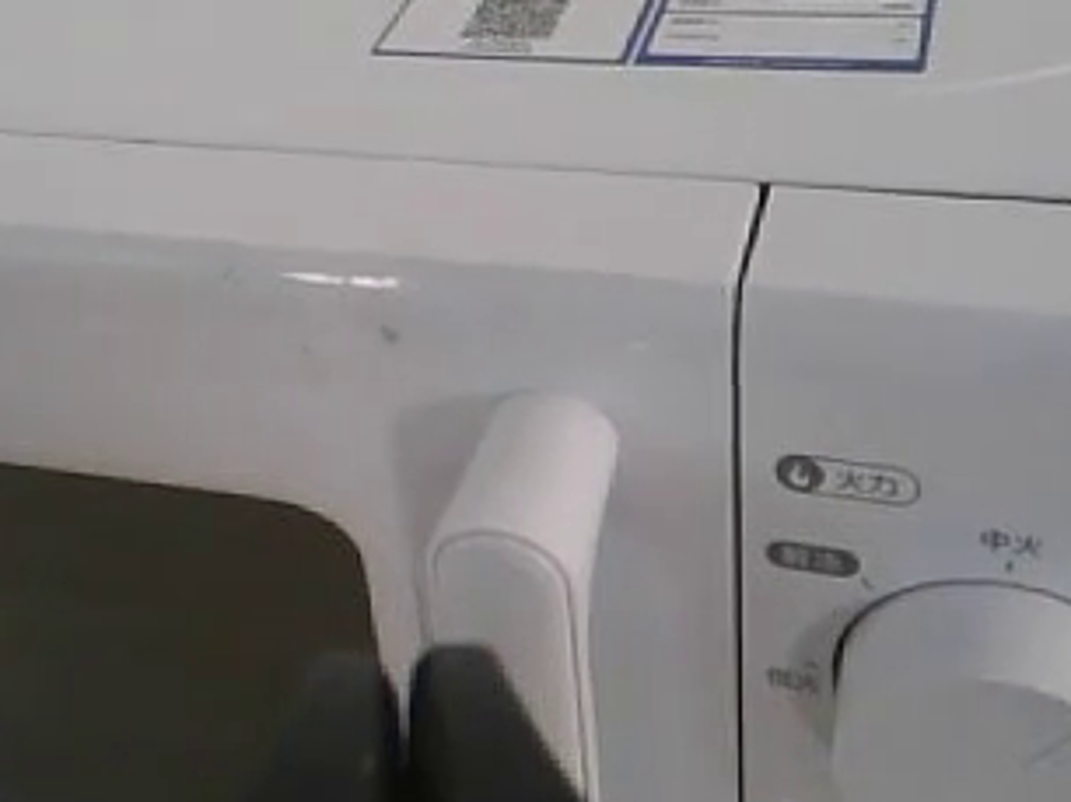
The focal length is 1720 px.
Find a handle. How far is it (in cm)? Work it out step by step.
Position in the image: (519, 548)
Endpoints: (426, 581), (590, 594)
Size in the image = √((590 - 426)² + (594 - 581)²) = 165 px
Physical size ≈ 2.3 cm
Distance = focal length · physical size / size in the image = 1720 · 2.3 / 165 = 24.0 cm
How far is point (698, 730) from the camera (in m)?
0.29
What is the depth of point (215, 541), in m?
0.31
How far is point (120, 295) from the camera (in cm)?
27.6
